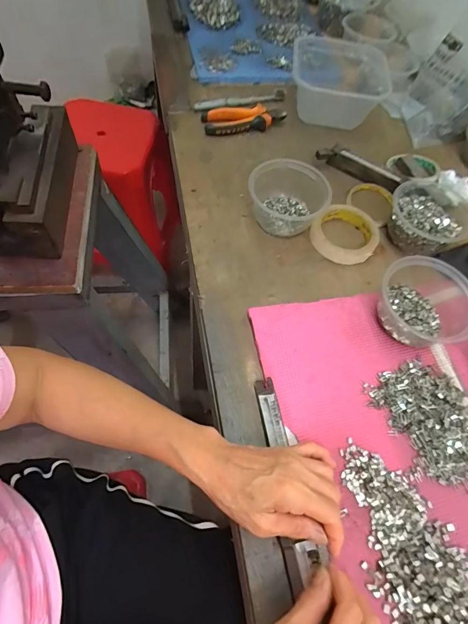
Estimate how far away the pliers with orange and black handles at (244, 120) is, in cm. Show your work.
Edges: (203, 123), (286, 116)
Real size ≈ 14.6 cm
Size in pixels = √((286 - 203)² + (123 - 116)²) = 83 px
Focal length ≈ 360 px
Distance from the camera = focal length · real size / size in pixels = 360 · 14.6 / 83 = 63.3 cm
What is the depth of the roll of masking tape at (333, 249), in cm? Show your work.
Edges: (309, 234), (379, 234)
Real size ≈ 10.5 cm
Size in pixels = 379 - 309 = 70 px
Distance from the camera = focal length · real size / size in pixels = 360 · 10.5 / 70 = 54.0 cm
